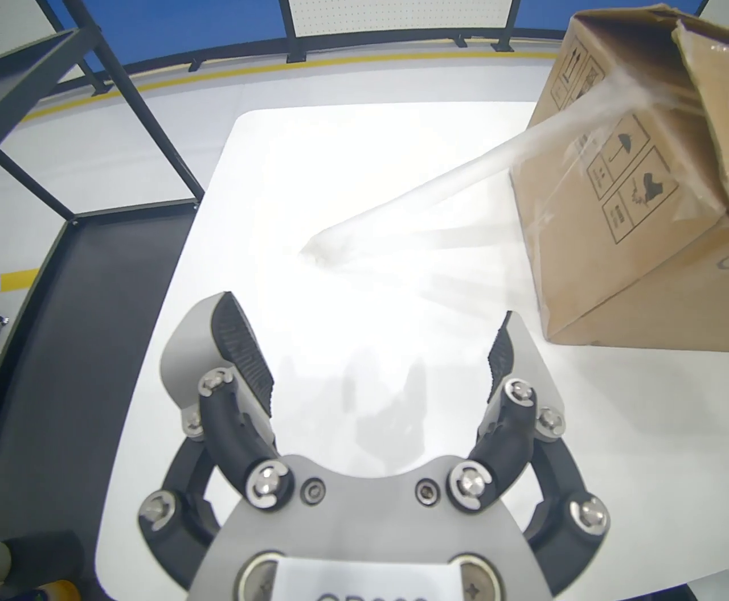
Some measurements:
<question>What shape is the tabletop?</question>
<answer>It looks rectangular with rounded corners.</answer>
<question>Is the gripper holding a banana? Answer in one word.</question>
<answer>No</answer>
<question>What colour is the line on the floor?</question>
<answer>Yellow</answer>
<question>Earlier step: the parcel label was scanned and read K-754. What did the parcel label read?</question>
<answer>K-754</answer>
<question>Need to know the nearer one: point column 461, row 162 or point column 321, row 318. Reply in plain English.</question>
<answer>Depth-wise, of point column 461, row 162 and point column 321, row 318, the nearer is point column 321, row 318.</answer>
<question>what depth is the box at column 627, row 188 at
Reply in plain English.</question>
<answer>From where the picture was taken, the box at column 627, row 188 is about 164 millimeters away.</answer>
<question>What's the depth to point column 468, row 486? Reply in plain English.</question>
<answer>Along the camera's viewing axis, point column 468, row 486 is 57 millimeters out.</answer>
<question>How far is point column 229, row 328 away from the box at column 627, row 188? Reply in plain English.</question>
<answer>Point column 229, row 328 and the box at column 627, row 188 are 243 millimeters apart.</answer>
